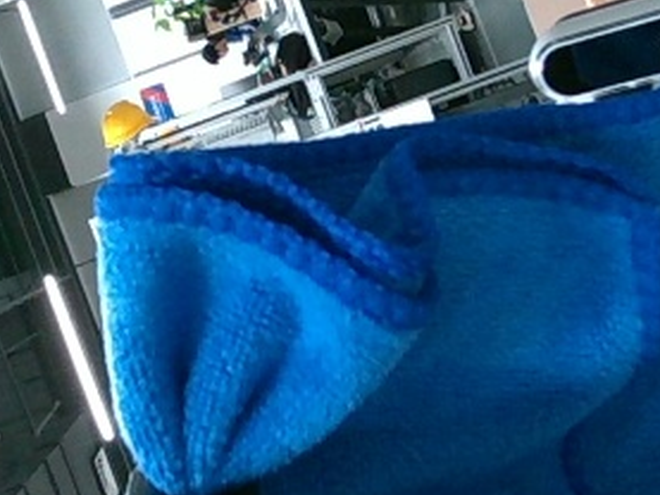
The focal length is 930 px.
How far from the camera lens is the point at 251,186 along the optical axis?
138 mm

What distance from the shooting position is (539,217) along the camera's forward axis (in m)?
0.161

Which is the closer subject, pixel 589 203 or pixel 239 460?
pixel 239 460

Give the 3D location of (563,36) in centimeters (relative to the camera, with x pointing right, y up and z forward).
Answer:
(7.2, 6.5, 28.8)

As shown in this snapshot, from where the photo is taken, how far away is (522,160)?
159 millimetres

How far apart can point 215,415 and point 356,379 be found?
2.2 centimetres

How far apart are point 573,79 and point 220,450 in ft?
0.643

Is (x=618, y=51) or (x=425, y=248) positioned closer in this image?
(x=425, y=248)

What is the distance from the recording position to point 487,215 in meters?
0.159

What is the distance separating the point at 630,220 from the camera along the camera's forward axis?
0.537 ft

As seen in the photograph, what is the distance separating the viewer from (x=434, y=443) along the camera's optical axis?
0.538 feet

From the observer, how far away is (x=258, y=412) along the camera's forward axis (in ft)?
0.461

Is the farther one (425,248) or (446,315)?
(446,315)

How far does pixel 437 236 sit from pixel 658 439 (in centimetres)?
6.4

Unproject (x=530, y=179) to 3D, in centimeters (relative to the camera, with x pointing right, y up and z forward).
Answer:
(3.4, 1.2, 16.0)

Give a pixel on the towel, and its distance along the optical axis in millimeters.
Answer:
(561, 393), 167 millimeters

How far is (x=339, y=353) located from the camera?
13.7cm
